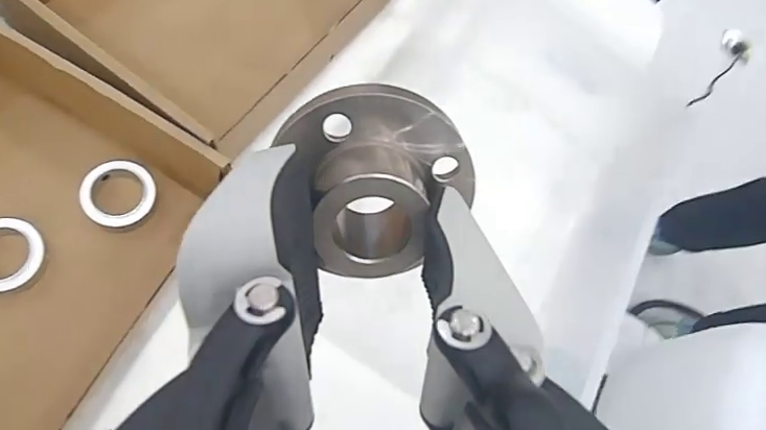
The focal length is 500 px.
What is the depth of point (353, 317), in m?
0.379
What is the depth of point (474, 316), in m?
0.092
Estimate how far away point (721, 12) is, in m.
1.839
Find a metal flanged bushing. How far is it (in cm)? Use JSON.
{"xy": [376, 148], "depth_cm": 13.0}
